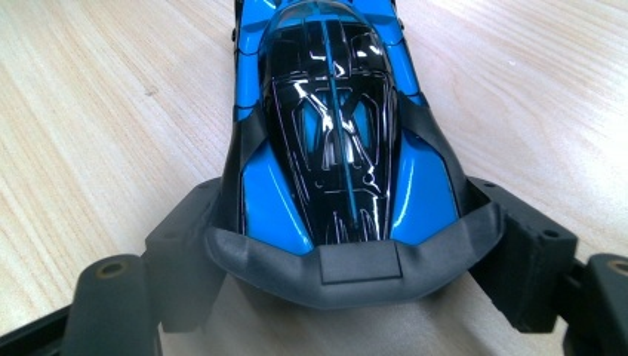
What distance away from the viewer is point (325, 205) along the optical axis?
0.081 meters

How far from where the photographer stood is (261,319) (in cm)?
9.3

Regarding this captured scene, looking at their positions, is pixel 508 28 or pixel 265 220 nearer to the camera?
pixel 265 220

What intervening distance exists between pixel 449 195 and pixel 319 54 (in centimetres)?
5.6

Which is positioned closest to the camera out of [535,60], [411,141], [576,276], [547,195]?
[576,276]

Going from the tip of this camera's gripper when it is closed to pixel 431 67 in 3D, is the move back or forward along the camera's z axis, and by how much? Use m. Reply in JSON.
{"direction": "forward", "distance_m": 0.033}

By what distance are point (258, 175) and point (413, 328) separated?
0.062 m

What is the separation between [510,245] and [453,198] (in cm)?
1.6

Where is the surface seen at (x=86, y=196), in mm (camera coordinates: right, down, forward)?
(-81, 7, 115)

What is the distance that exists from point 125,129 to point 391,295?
121mm

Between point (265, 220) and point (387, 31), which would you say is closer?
point (265, 220)

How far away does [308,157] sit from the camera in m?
0.087

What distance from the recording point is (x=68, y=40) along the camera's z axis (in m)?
0.159

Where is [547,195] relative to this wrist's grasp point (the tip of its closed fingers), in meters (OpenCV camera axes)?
(0.073, 0.000, 0.000)

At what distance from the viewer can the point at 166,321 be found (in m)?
0.066

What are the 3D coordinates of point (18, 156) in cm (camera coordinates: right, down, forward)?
(-11.4, -0.8, 12.4)

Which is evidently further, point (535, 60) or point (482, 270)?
point (535, 60)

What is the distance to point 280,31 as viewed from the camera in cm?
11.0

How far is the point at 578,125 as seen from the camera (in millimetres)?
128

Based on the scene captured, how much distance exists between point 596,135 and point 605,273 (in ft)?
0.323

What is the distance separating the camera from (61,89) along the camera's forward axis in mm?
142

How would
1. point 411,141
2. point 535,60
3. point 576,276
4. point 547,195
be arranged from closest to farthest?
point 576,276, point 411,141, point 547,195, point 535,60

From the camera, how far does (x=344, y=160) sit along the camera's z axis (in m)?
0.085

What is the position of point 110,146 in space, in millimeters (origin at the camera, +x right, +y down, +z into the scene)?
(-80, -12, 126)

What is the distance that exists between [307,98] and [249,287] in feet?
0.193

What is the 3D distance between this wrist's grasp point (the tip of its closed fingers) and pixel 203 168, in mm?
51

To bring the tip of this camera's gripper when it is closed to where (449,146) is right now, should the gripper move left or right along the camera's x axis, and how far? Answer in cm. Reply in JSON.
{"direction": "right", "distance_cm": 2.9}
